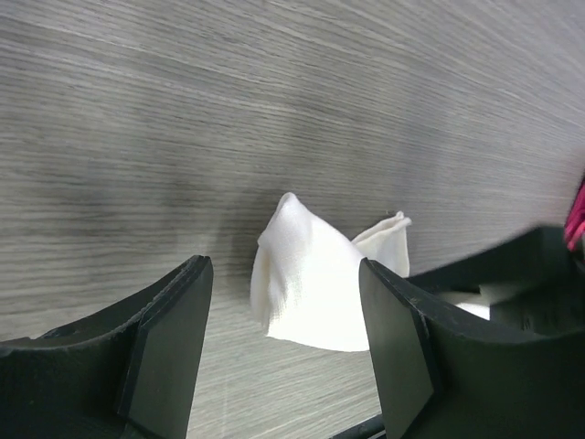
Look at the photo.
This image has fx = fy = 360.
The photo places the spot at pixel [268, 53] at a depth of 6.5 inches.
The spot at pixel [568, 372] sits 1.7 inches from the camera.
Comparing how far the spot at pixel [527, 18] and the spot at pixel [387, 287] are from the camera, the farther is the spot at pixel [527, 18].
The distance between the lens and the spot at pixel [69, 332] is 2.8 inches.
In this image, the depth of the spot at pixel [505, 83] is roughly 11.7 inches.
